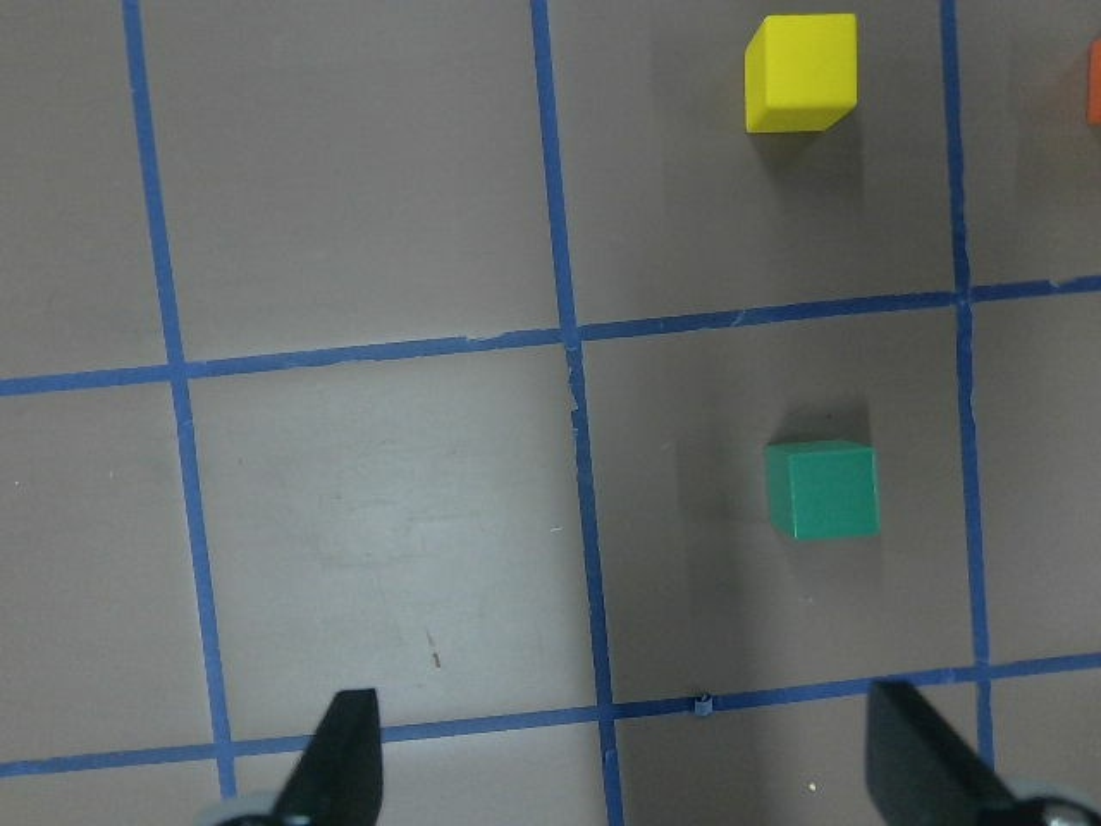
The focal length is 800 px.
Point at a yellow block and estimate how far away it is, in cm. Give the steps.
Position in the image: (800, 55)
Edge pixels: (745, 73), (855, 73)
Size in the image = 855 - 745 = 110 px
Actual size ≈ 6.0 cm
Distance = focal length * actual size / size in the image = 800 * 6.0 / 110 = 43.6 cm
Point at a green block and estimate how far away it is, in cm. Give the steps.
Position in the image: (823, 489)
Edge pixels: (770, 493), (876, 486)
Size in the image = sqrt((876 - 770)^2 + (493 - 486)^2) = 106 px
Actual size ≈ 5.9 cm
Distance = focal length * actual size / size in the image = 800 * 5.9 / 106 = 44.5 cm
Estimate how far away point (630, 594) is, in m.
0.49
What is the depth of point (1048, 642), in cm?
50.3
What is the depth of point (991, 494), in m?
0.49
